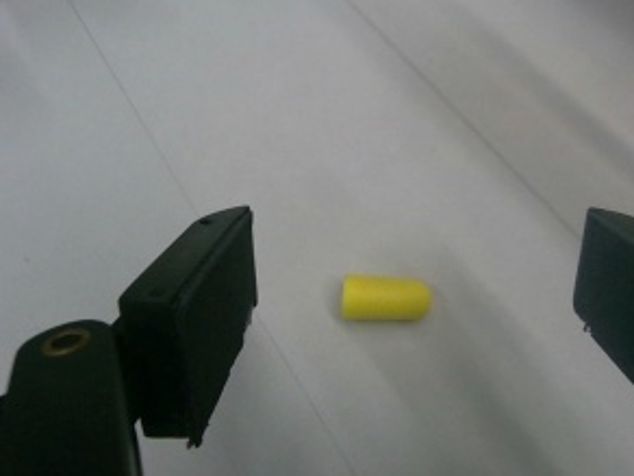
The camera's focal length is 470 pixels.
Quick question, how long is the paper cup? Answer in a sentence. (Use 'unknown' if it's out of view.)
unknown
